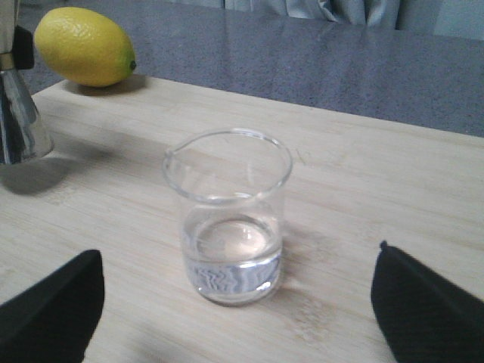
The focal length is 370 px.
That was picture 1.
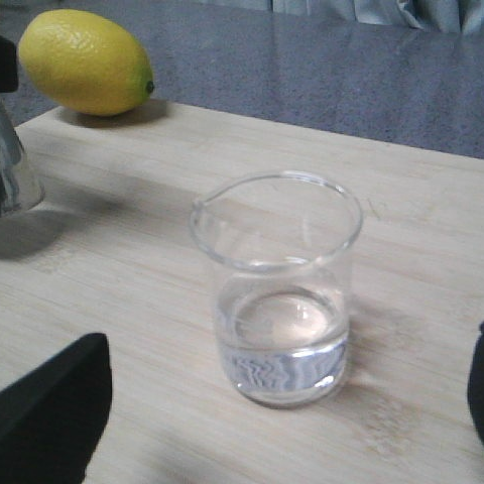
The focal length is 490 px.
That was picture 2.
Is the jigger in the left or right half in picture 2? Left.
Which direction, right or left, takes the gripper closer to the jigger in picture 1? Left.
